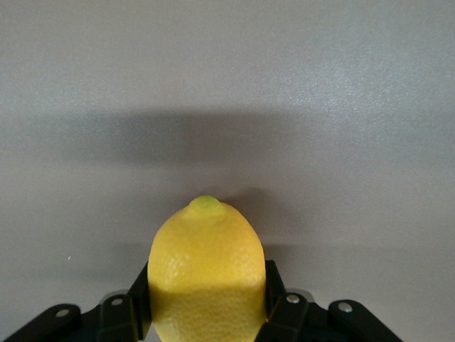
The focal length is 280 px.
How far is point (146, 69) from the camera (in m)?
0.153
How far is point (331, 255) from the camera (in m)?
0.162
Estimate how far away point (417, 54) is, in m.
0.136
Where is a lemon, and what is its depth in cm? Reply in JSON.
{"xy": [206, 270], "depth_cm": 11.9}
